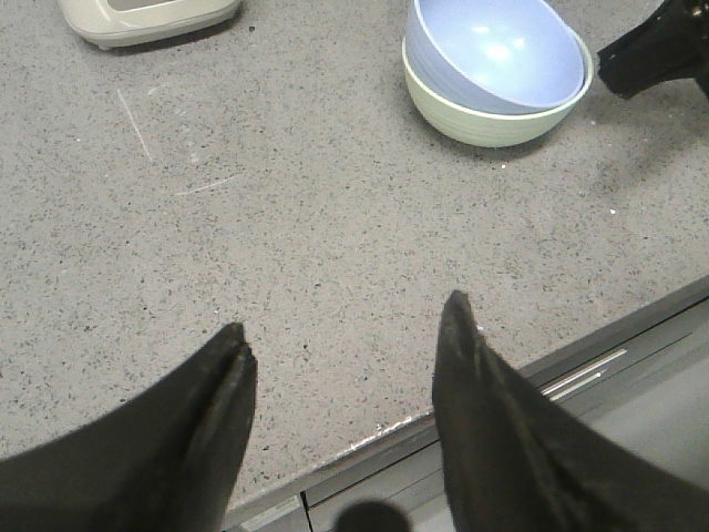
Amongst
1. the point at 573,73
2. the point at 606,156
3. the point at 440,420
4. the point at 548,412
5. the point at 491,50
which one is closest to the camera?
the point at 548,412

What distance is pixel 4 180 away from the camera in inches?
15.02

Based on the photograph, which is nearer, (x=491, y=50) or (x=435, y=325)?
(x=435, y=325)

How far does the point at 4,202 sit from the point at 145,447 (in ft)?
1.215

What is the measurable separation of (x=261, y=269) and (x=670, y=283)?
0.259 metres

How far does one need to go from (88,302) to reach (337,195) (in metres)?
0.171

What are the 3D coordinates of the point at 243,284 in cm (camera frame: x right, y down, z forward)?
(-7.0, 2.7, 33.8)

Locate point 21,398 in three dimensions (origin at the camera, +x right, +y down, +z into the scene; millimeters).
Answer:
(-180, 85, 296)

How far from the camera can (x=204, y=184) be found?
0.383 m

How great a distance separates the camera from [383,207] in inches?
14.77

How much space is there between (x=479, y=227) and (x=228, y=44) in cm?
27.2

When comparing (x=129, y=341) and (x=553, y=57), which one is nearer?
(x=129, y=341)

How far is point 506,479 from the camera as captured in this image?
8.1cm

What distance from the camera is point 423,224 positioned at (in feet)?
1.207

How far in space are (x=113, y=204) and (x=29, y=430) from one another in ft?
0.494

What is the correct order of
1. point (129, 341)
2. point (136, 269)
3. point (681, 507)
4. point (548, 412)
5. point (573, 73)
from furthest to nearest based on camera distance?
point (573, 73), point (136, 269), point (129, 341), point (548, 412), point (681, 507)

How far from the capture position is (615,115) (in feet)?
1.419

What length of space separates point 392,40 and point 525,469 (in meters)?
0.457

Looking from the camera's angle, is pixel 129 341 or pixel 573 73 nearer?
pixel 129 341

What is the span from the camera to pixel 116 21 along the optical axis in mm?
425

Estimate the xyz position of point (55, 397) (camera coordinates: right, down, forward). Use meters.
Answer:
(-0.162, 0.084, 0.297)

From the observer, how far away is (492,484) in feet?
0.281

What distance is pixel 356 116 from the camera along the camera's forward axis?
1.395ft
